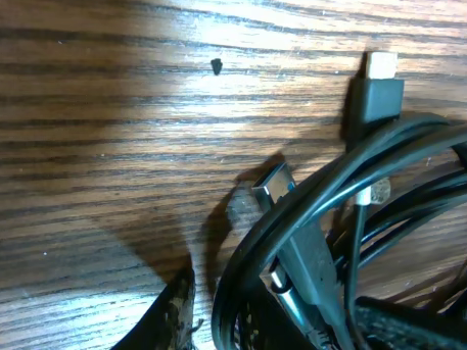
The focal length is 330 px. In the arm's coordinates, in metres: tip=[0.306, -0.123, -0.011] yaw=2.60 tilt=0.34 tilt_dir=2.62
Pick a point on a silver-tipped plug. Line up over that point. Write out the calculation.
Silver-tipped plug: at (382, 80)
Where the gripper would land: (216, 284)
Gap right in the picture ≈ 0.040 m
Gap up in the picture ≈ 0.057 m
Picture right, in the arm's axes = (cos(yaw), sin(yaw)) = (cos(2.60), sin(2.60)) = (-0.857, 0.516)
Picture up, in the arm's axes = (-sin(yaw), cos(yaw)) = (-0.516, -0.857)
Move = gap right · picture right + gap up · picture up = 0.040 · (-0.857, 0.516) + 0.057 · (-0.516, -0.857) = (-0.064, -0.028) m
New position = tip + move = (0.306, -0.123) + (-0.064, -0.028) = (0.242, -0.151) m
Distance to move = √((-0.064)² + (-0.028)²) = 0.070 m
Lined up to begin with (within 0.02 m)? 0.070 ≥ 0.02, so no
